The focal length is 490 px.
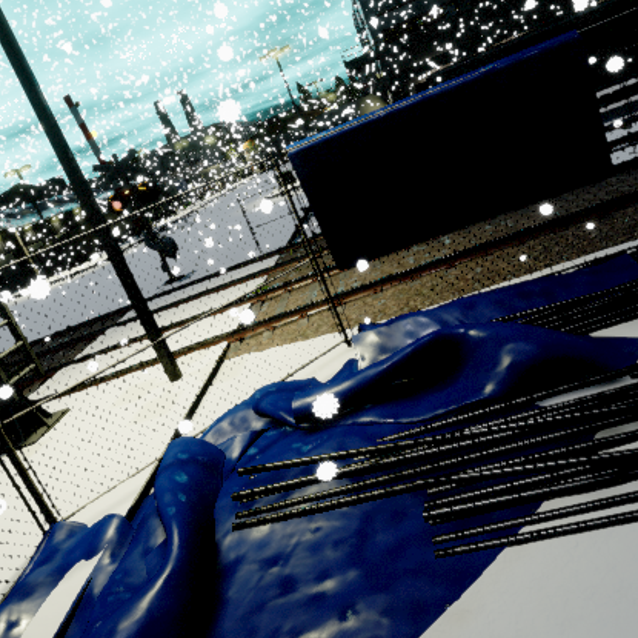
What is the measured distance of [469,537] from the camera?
13.1 ft

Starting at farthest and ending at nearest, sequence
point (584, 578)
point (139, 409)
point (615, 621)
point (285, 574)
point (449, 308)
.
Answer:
point (139, 409)
point (449, 308)
point (285, 574)
point (584, 578)
point (615, 621)

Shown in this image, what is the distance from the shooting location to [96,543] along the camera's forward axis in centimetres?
543

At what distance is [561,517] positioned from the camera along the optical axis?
3.84m

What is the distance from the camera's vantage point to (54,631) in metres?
4.59

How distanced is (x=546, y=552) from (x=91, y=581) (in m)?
4.10

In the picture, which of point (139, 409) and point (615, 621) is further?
point (139, 409)

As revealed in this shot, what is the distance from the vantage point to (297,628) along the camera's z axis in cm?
385

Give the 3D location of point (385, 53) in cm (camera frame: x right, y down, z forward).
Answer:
(603, -2442, 4219)

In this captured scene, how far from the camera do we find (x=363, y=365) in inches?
268

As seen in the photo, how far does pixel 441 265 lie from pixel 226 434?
4.79 metres

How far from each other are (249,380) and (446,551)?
474cm

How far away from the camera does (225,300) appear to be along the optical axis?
42.1ft

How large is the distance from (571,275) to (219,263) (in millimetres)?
13780

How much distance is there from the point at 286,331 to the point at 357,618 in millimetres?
5940

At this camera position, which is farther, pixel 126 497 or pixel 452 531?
pixel 126 497

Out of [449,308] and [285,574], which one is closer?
[285,574]

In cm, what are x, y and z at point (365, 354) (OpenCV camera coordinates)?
(62, 43, 691)

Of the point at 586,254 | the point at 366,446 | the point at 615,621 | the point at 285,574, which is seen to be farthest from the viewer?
the point at 586,254

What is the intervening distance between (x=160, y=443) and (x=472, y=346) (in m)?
4.34

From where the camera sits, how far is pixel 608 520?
3.65 metres

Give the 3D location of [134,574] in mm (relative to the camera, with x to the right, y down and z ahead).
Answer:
(-1725, 2321, 4902)

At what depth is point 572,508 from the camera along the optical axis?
3.84 metres
